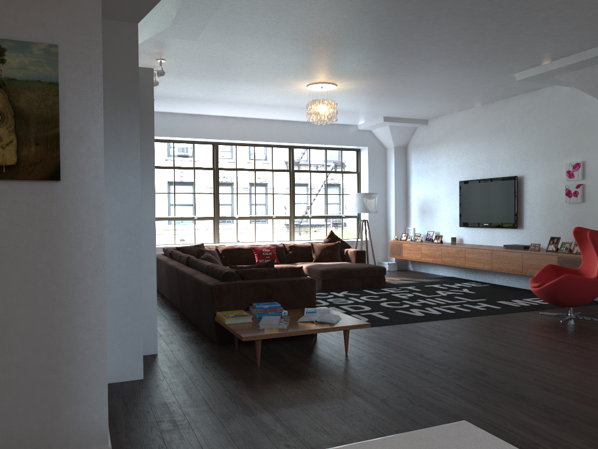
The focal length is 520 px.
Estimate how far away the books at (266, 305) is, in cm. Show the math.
Edges: (252, 306), (280, 304)
Physical size ≈ 25.5 cm
Size in pixels = sqrt((280 - 252)^2 + (306 - 304)^2) = 28 px
Depth = focal length * physical size / size in pixels = 520 * 25.5 / 28 = 473.6 cm
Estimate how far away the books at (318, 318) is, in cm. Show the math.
Edges: (300, 317), (340, 320)
Physical size ≈ 33.9 cm
Size in pixels = sqrt((340 - 300)^2 + (320 - 317)^2) = 40 px
Depth = focal length * physical size / size in pixels = 520 * 33.9 / 40 = 440.7 cm
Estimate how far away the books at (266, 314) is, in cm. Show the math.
Edges: (250, 313), (287, 312)
Physical size ≈ 33.8 cm
Size in pixels = sqrt((287 - 250)^2 + (313 - 312)^2) = 37 px
Depth = focal length * physical size / size in pixels = 520 * 33.8 / 37 = 475.0 cm
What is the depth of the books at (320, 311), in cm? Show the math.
Edges: (304, 311), (332, 310)
Physical size ≈ 26.4 cm
Size in pixels = sqrt((332 - 304)^2 + (311 - 310)^2) = 28 px
Depth = focal length * physical size / size in pixels = 520 * 26.4 / 28 = 490.3 cm
